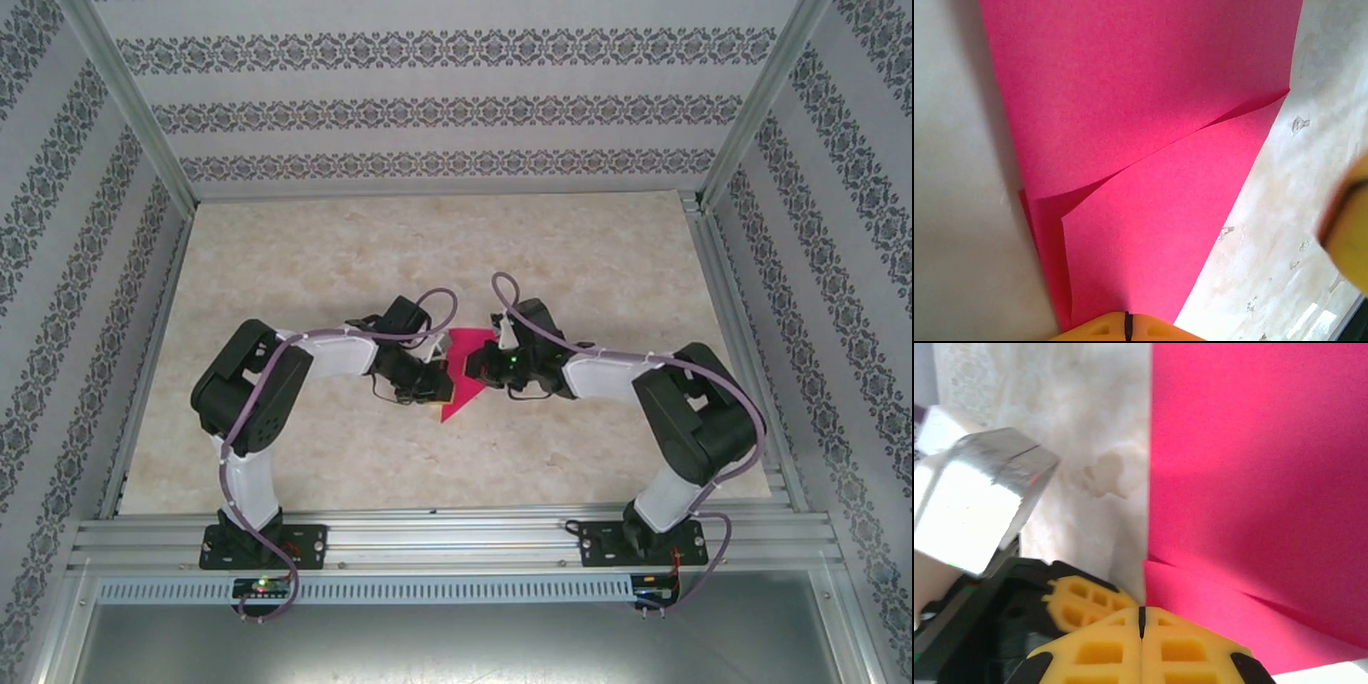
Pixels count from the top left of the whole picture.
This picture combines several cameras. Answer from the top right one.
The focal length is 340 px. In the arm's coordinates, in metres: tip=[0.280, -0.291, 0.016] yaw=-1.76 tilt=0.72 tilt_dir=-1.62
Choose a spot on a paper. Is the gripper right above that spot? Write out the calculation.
Paper: pixel (1140, 103)
Spot straight below the gripper: (1122, 326)
Error right in the image: about 0.002 m
Error up in the image: about 0.060 m
Image right, in the arm's axes = (cos(yaw), sin(yaw)) = (cos(-1.76), sin(-1.76)) = (-0.188, -0.982)
Image up, in the arm's axes = (-sin(yaw), cos(yaw)) = (0.982, -0.188)
Move = error right * image right + error up * image up = 0.002 * (-0.188, -0.982) + 0.060 * (0.982, -0.188) = (0.059, -0.013) m
New position = tip + move = (0.280, -0.291) + (0.059, -0.013) = (0.339, -0.304) m
Length of the move = sqrt(0.059^2 + (-0.013)^2) = 0.060 m
Lined up (within 0.02 m)? 0.060 >= 0.02, so no
